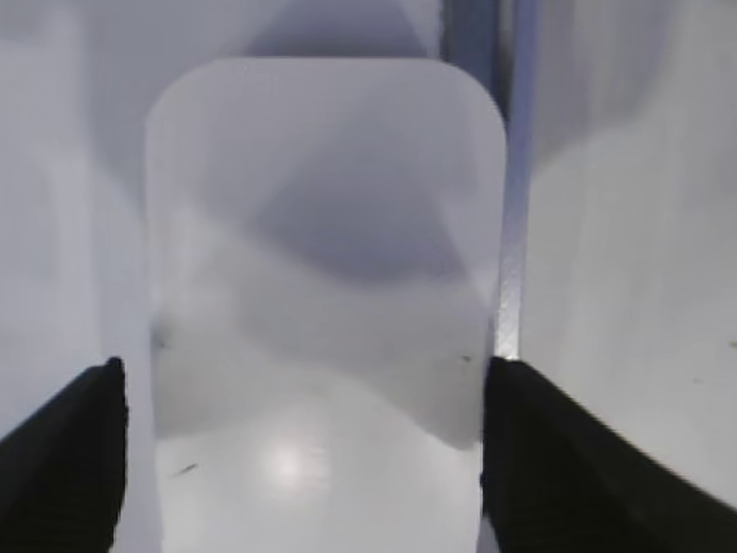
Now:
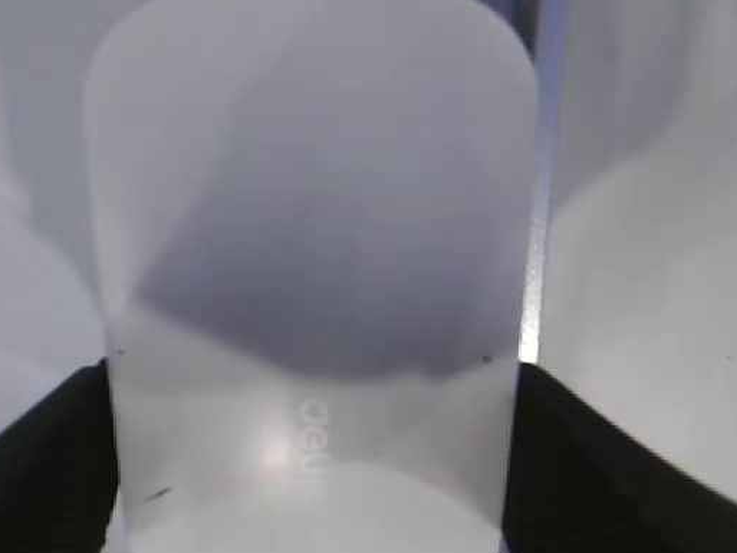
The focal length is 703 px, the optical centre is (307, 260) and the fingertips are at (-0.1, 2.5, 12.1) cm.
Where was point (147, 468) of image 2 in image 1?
[177, 446]
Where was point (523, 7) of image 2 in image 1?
[500, 73]
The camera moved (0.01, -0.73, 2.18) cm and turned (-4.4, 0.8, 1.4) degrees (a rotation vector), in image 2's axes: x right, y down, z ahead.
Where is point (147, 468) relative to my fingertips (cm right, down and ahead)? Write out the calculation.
In image 1: (177, 446)
Lens distortion: small
Without the rotation = (177, 446) rotated by (4.4, -0.8, -1.4) degrees = (173, 393)
Disparity in y = 393 − 468 = -75 px
Pixels from centre = 393 − 260 = 133 px
Depth = (focal length × move down − pixels from centre × move ahead) ÷ disparity = (703 × (-0.73) − 133 × 2.18) ÷ (-75) = (-513.19 − 289.94) ÷ (-75) = -803.13 ÷ (-75) = 10.7 cm
Right of the camera = (x − centre x) × depth ÷ focal length = (147 − 307) × 10.7 ÷ 703 = -2.4 cm
Down from the camera = (y − centre y) × depth ÷ focal length = (468 − 260) × 10.7 ÷ 703 = 3.2 cm
Offset = (right, down, depth) − fingertips = (-2.4, 3.2, 10.7) − (-0.1, 2.5, 12.1) = (-2.3, 0.7, -1.4) cm
Would the fingertips close on that exact spot? maybe
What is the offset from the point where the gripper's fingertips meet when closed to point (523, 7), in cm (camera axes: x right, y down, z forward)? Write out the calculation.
In image 1: (500, 73)
Lens distortion: small
Without the rotation = (500, 73) rotated by (4.4, -0.8, -1.4) degrees = (489, 10)
Disparity in x = 489 − 523 = -34 px
Pixels from centre = 489 − 307 = 182 px
Depth = (focal length × move right − pixels from centre × move ahead) ÷ disparity = (703 × 0.01 − 182 × 2.18) ÷ (-34) = (7.03 − 396.76) ÷ (-34) = -389.73 ÷ (-34) = 11.5 cm
Right of the camera = (x − centre x) × depth ÷ focal length = (523 − 307) × 11.5 ÷ 703 = 3.5 cm
Down from the camera = (y − centre y) × depth ÷ focal length = (7 − 260) × 11.5 ÷ 703 = -4.1 cm
Offset = (right, down, depth) − fingertips = (3.5, -4.1, 11.5) − (-0.1, 2.5, 12.1) = (3.6, -6.6, -0.6) cm
Would the fingertips close on that exact spot? no
